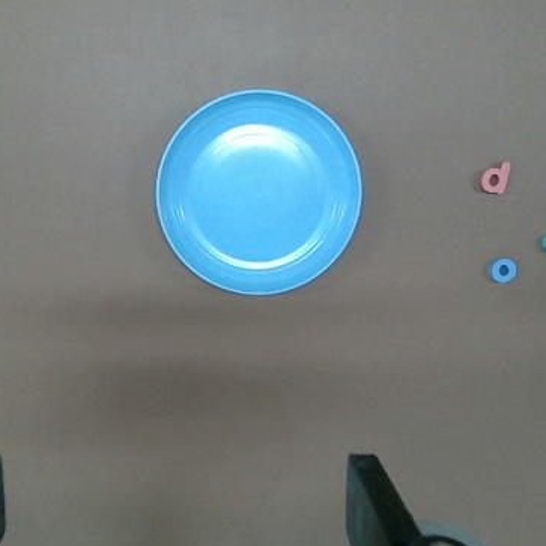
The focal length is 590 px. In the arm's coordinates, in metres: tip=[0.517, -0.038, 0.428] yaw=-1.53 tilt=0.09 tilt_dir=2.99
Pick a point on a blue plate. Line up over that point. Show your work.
Blue plate: pixel (257, 184)
Going straight down, the gripper lands at: (210, 236)
Error right in the picture ≈ 0.047 m
Error up in the picture ≈ 0.051 m
Picture right, in the arm's axes = (cos(yaw), sin(yaw)) = (cos(-1.53), sin(-1.53)) = (0.041, -0.999)
Picture up, in the arm's axes = (-sin(yaw), cos(yaw)) = (0.999, 0.041)
Move = error right × picture right + error up × picture up = 0.047 × (0.041, -0.999) + 0.051 × (0.999, 0.041) = (0.053, -0.045) m
Target = tip + move = (0.517, -0.038) + (0.053, -0.045) = (0.570, -0.083) m
Length of the move = √(0.053² + (-0.045)²) = 0.070 m
Lined up before moving (within 0.02 m)? 0.070 ≥ 0.02, so no
